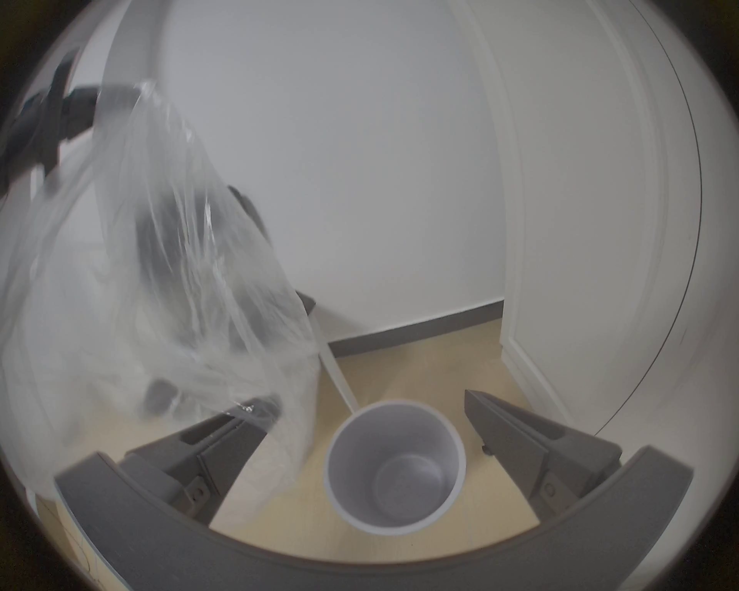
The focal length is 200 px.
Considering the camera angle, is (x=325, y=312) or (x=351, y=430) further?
(x=325, y=312)

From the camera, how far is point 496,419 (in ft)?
0.205

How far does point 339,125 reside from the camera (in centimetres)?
46.4

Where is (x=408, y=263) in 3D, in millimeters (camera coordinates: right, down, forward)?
(133, -112, 669)

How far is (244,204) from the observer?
556 millimetres

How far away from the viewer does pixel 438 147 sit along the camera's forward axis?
49.2cm

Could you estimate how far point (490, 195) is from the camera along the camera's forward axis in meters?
0.553

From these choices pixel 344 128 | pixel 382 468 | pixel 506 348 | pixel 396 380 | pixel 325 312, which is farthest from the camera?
pixel 325 312

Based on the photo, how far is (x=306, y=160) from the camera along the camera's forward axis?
20.06 inches

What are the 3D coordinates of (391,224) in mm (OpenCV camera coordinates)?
(70, -227, 608)

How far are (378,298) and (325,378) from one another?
38.3 centimetres

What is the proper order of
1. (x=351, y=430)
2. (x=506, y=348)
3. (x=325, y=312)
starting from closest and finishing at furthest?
(x=351, y=430), (x=506, y=348), (x=325, y=312)

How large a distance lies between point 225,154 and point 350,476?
3.120 ft

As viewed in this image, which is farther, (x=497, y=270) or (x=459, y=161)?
(x=497, y=270)

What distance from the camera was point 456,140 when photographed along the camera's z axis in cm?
47.8

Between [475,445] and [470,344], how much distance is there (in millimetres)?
385

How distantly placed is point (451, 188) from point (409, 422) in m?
0.648

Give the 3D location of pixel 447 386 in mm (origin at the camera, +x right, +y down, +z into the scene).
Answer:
(252, 293, 588)

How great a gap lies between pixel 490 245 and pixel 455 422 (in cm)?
59.0

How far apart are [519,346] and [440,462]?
363 mm

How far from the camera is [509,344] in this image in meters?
0.507

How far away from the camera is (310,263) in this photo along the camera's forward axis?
667 millimetres

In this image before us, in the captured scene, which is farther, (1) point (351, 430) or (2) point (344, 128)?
(2) point (344, 128)
